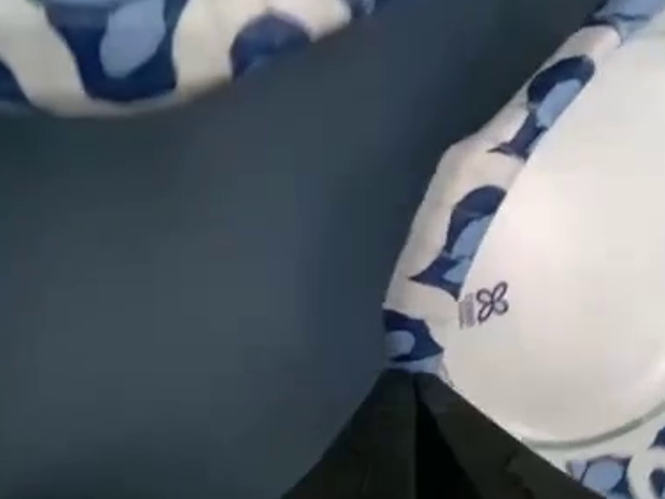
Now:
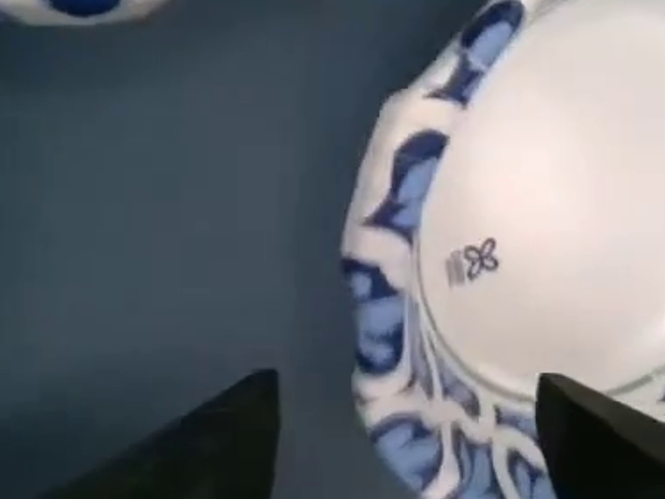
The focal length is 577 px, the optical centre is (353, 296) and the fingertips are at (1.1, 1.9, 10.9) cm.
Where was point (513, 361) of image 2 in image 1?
[513, 401]
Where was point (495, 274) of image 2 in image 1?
[504, 317]
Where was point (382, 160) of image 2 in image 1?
[439, 214]
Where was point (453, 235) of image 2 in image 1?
[474, 281]
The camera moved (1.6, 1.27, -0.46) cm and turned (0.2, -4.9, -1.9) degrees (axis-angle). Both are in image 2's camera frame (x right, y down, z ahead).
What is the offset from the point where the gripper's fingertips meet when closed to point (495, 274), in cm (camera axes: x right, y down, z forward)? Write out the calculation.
Same point in image 1: (504, 317)
Lens distortion: small
Corrected for the turn = (504, 317) rotated by (-0.2, 4.9, 1.9) degrees = (557, 326)
Disparity in x = 557 - 495 = 62 px
Pixels from centre = 557 - 353 = 204 px
Depth = (focal length * move right - pixels from centre * move ahead) / disparity = (577 * 1.6 - 204 * (-0.46)) / 62 = (923.2 - (-93.84)) / 62 = 1017.04 / 62 = 16.4 cm
Right of the camera = (x - centre x) * depth / focal length = (495 - 353) * 16.4 / 577 = 4.0 cm
Down from the camera = (y - centre y) * depth / focal length = (274 - 296) * 16.4 / 577 = -0.6 cm
Offset = (right, down, depth) - fingertips = (4.0, -0.6, 16.4) - (1.1, 1.9, 10.9) = (2.9, -2.5, 5.5) cm
Is that point where the fingertips would close? no
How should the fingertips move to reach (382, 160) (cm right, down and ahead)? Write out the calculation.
Same point in image 1: (439, 214)
Lens distortion: small
Corrected for the turn = (439, 214) rotated by (-0.2, 4.9, 1.9) degrees = (493, 218)
Disparity in x = 493 - 382 = 111 px
Pixels from centre = 493 - 353 = 140 px
Depth = (focal length * move right - pixels from centre * move ahead) / disparity = (577 * 1.6 - 140 * (-0.46)) / 111 = (923.2 - (-64.4)) / 111 = 987.6 / 111 = 8.9 cm
Right of the camera = (x - centre x) * depth / focal length = (382 - 353) * 8.9 / 577 = 0.4 cm
Down from the camera = (y - centre y) * depth / focal length = (160 - 296) * 8.9 / 577 = -2.1 cm
Offset = (right, down, depth) - fingertips = (0.4, -2.1, 8.9) - (1.1, 1.9, 10.9) = (-0.7, -4.0, -2.0) cm
Is that point where the fingertips would close? no
